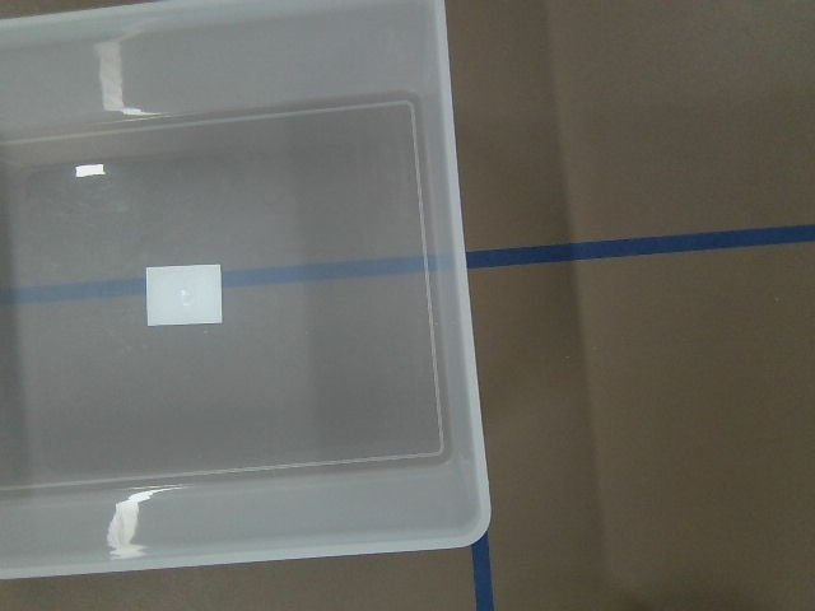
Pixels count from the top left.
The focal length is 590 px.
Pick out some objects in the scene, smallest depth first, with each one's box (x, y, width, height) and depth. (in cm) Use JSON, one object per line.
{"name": "clear plastic bin", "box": [0, 0, 489, 578], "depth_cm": 34.9}
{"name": "white square paper", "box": [146, 265, 77, 61], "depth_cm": 35.1}

